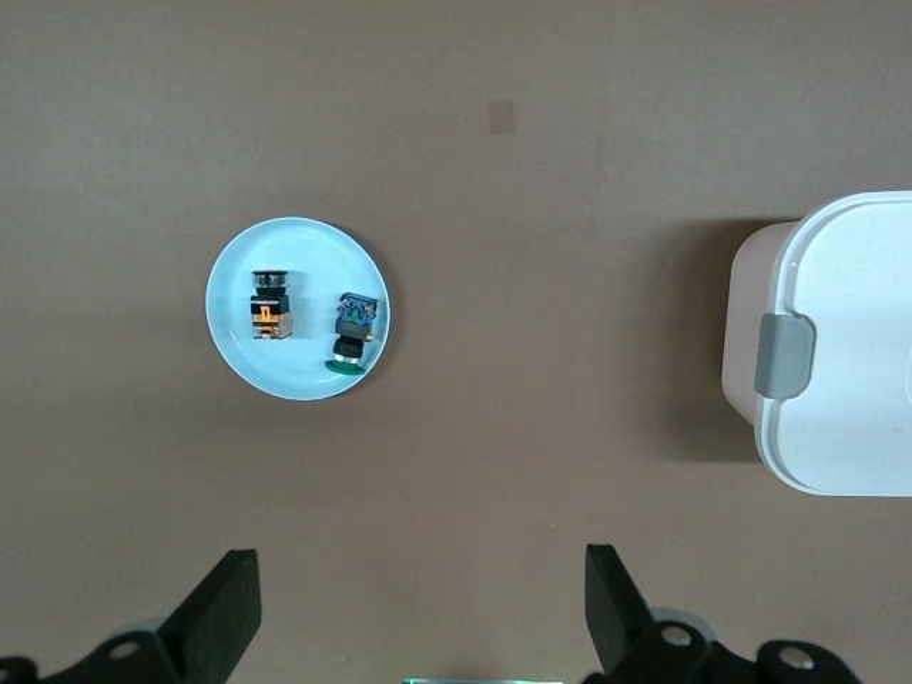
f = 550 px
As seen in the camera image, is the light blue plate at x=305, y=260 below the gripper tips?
No
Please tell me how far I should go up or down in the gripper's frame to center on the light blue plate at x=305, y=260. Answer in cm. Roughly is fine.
12 centimeters up
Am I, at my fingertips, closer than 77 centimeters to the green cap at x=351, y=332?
Yes
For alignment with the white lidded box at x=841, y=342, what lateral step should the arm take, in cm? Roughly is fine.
30 centimeters to the right
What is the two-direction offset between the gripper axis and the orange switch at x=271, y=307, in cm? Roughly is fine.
17 centimeters to the left, 7 centimeters up
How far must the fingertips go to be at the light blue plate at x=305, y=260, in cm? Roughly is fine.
44 centimeters
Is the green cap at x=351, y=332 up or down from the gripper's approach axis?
Up
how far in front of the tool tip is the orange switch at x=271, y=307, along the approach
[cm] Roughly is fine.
37 centimeters
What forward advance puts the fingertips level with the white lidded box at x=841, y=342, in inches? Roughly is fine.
10 inches
